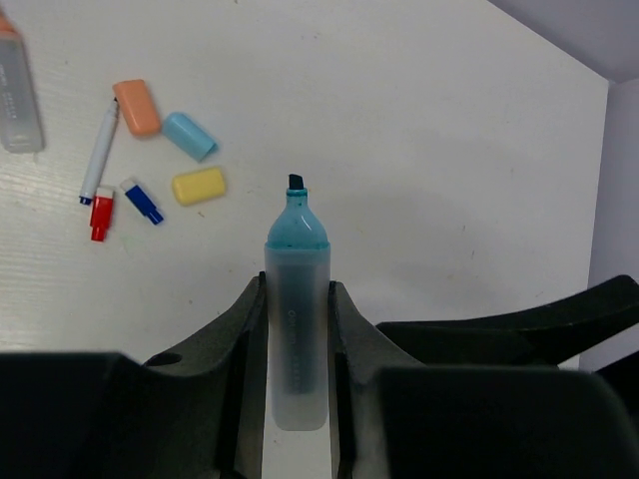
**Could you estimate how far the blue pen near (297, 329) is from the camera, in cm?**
Roughly 9.6cm from the viewpoint.

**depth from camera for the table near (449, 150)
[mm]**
About 471mm from the camera.

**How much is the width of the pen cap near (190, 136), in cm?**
I'd put it at 2.4cm.

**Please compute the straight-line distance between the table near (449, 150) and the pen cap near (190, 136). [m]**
Looks like 0.307m.

